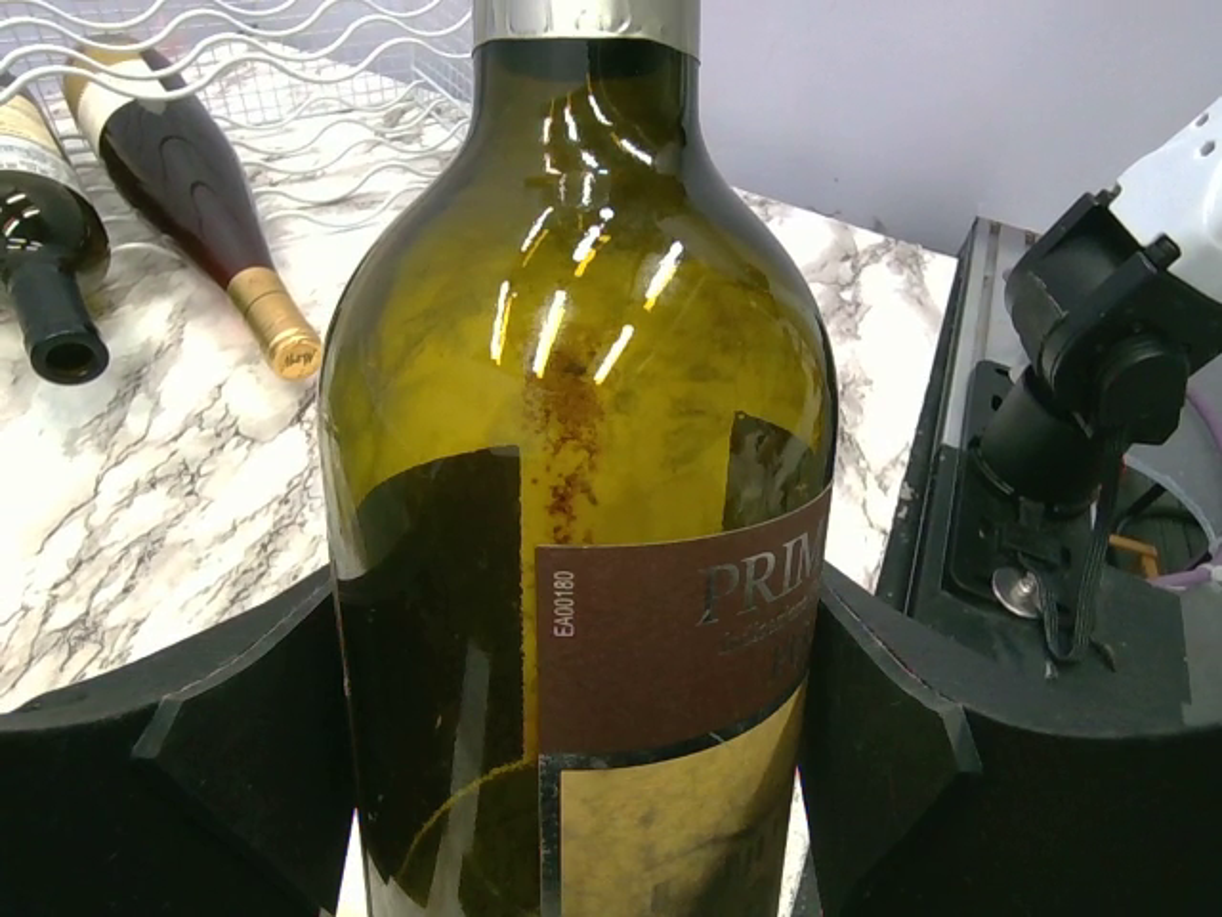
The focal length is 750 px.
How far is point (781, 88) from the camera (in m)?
0.616
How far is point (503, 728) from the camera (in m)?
0.087
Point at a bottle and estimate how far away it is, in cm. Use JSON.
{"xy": [579, 396], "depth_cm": 7.8}
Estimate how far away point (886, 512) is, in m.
0.397
